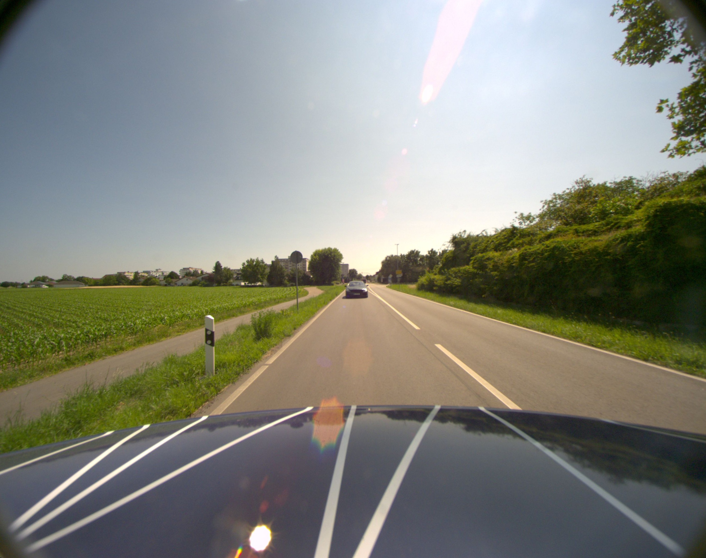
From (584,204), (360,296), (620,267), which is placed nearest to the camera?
(620,267)

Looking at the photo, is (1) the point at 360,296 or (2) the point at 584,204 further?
(1) the point at 360,296

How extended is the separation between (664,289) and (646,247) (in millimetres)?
1140

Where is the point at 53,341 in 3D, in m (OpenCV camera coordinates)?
(-11.03, 2.20, 9.07)

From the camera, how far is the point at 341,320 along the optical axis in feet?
32.8

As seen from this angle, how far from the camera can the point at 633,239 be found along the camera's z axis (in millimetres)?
6846

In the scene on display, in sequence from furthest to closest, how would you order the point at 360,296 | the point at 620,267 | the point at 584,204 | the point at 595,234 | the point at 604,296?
the point at 360,296 → the point at 584,204 → the point at 595,234 → the point at 604,296 → the point at 620,267

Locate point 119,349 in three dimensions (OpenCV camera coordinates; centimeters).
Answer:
(-797, 228, 841)

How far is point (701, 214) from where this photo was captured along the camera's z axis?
6031 millimetres

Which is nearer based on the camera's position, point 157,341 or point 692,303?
point 692,303

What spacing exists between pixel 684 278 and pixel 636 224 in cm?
276

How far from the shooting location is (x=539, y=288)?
411 inches

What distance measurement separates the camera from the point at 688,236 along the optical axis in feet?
20.2

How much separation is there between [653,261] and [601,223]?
5.02 metres

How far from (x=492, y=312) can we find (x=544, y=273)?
98.5 inches

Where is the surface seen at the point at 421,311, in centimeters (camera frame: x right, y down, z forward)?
(342, 148, 1258)

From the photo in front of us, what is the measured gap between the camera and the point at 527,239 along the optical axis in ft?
46.3

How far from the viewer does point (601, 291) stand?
25.9ft

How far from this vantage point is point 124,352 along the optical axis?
830 cm

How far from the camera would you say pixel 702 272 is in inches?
235

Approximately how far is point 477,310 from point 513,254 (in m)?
3.71

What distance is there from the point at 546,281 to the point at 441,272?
1590cm

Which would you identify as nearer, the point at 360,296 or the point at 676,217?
the point at 676,217
